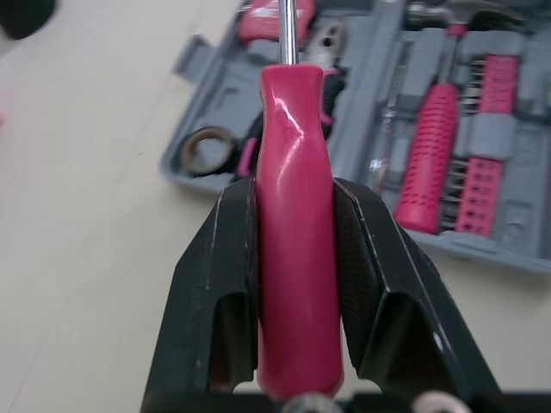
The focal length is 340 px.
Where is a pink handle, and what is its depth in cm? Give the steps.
Location: (416, 214)
Edge pixels: (409, 153), (447, 160)
Apparent size = √((447 − 409)² + (160 − 153)²) = 39 px
Real size ≈ 2.1 cm
Depth = focal length × real size / apparent size = 340 × 2.1 / 39 = 18.3 cm
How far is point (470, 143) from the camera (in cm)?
19.4
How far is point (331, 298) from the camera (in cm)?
7.5
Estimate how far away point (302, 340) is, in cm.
7.2
